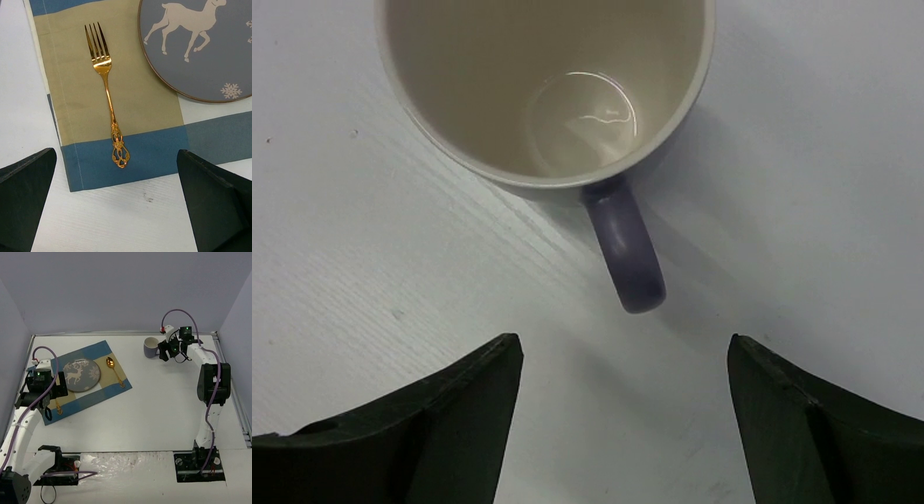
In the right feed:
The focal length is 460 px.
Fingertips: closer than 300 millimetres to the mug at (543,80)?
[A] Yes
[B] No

[A]

